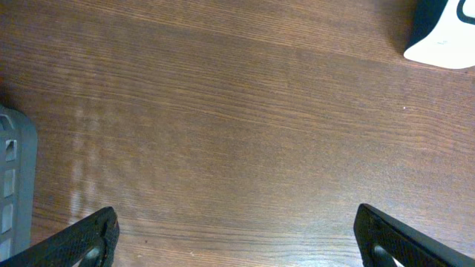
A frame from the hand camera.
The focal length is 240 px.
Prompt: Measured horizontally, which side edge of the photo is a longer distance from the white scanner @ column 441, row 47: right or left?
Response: left

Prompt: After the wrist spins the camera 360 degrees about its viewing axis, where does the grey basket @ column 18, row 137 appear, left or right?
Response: left

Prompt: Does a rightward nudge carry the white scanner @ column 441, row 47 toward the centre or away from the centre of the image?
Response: away from the centre

